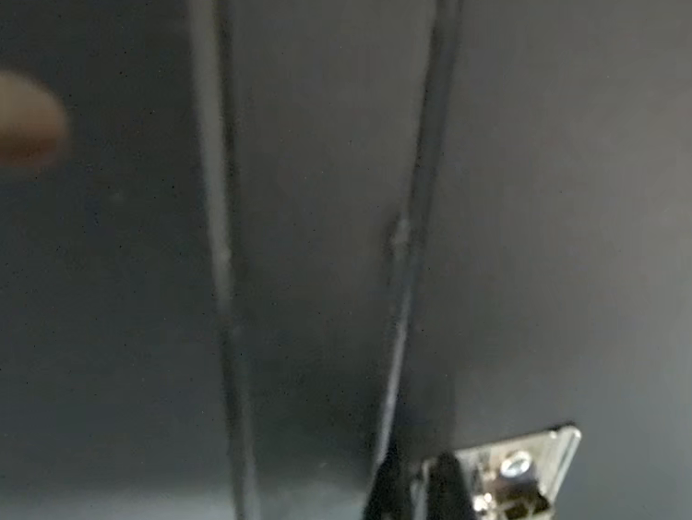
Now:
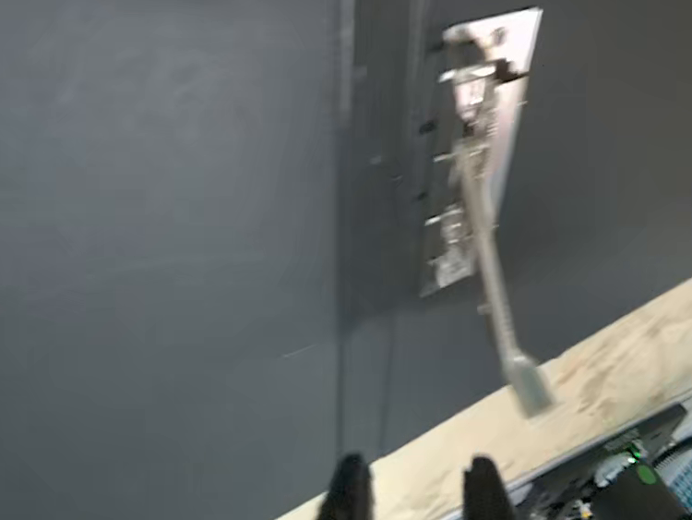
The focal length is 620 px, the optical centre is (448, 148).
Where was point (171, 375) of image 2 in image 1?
out of view
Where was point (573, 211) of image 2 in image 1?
out of view
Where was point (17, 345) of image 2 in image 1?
out of view
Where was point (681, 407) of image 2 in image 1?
out of view
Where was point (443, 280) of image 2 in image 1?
out of view
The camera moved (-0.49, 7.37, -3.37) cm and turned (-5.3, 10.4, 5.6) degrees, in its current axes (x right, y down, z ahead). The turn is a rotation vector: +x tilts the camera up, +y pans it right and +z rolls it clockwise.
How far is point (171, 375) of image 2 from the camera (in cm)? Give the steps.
In image 1: out of view, so can't triangulate
Estimated depth ~ 16.8 cm
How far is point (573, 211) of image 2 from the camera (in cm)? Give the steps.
In image 1: out of view, so can't triangulate
Estimated depth ~ 23.8 cm
